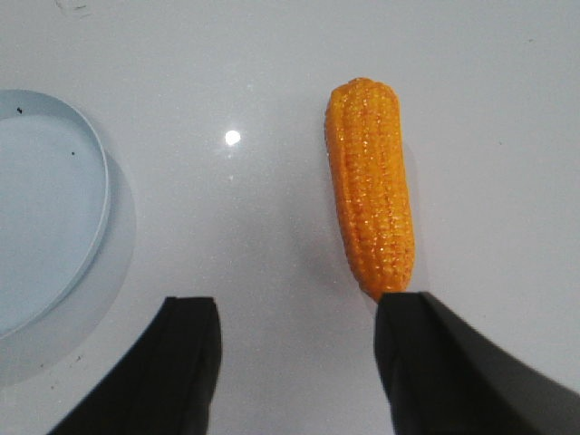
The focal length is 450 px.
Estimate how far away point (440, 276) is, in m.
0.263
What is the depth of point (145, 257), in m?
0.289
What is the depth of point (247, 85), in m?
0.328
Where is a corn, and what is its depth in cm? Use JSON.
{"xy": [361, 126], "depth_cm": 25.6}
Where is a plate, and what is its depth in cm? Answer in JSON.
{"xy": [55, 199], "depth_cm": 31.1}
